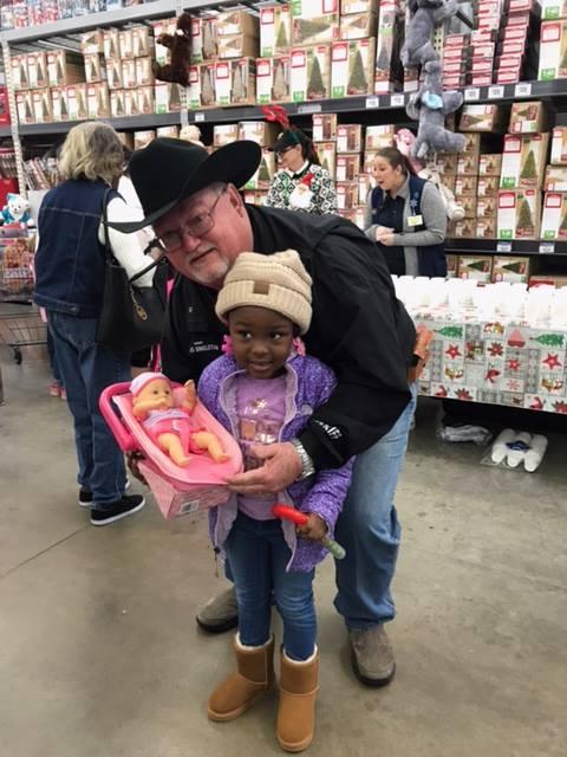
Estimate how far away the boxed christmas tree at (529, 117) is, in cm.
379.5
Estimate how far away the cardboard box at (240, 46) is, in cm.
458.2
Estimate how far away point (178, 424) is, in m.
1.39
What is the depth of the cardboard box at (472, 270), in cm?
423.4
